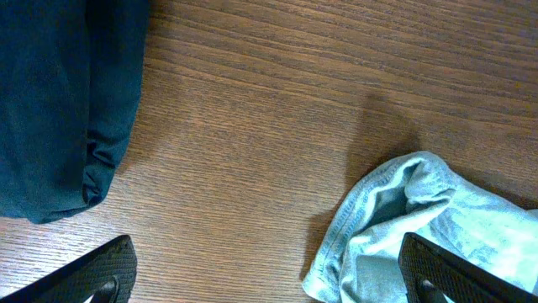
The scene depth at the wrinkled shirt cloth at (412, 197) is 15.3 cm.
The lateral offset of the wrinkled shirt cloth at (412, 197) from the gripper fingertips is 8.1 cm to the right.
